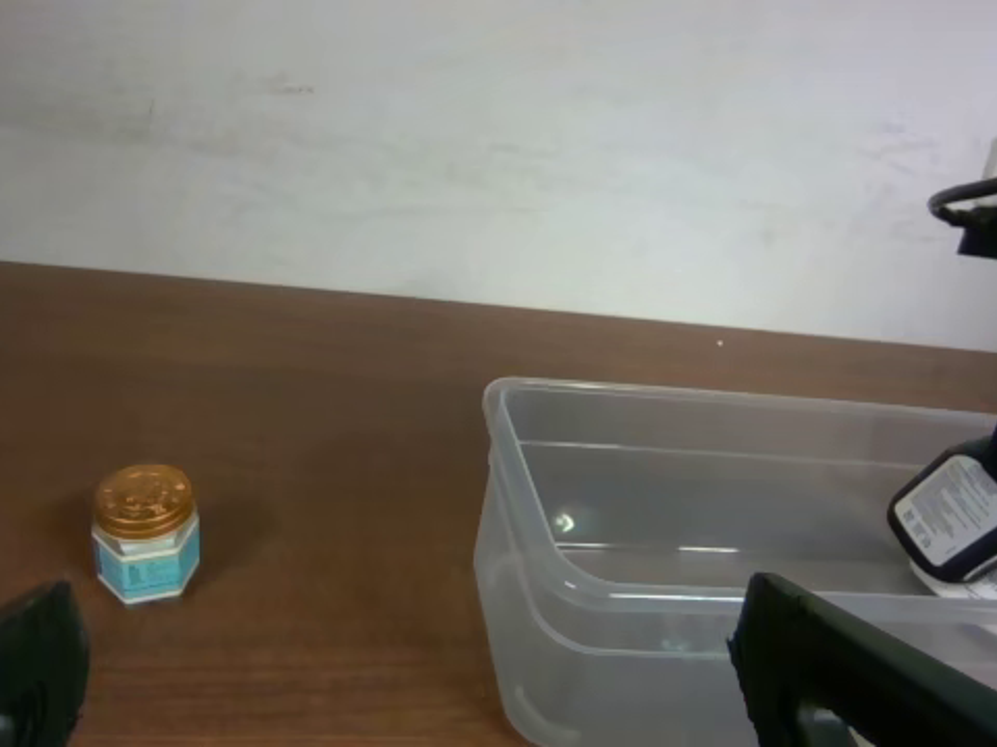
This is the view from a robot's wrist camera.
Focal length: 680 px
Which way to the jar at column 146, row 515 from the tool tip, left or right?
left

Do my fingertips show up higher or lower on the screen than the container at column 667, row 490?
lower

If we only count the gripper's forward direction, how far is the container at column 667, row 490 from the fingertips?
21.7 cm

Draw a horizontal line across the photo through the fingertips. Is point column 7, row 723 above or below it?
below

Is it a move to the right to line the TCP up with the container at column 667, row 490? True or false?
true

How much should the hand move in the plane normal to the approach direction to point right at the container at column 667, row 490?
right 13.0 cm; down 13.6 cm

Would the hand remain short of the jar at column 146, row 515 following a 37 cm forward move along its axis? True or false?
false

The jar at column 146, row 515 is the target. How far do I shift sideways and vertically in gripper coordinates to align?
left 11.1 cm; down 10.1 cm

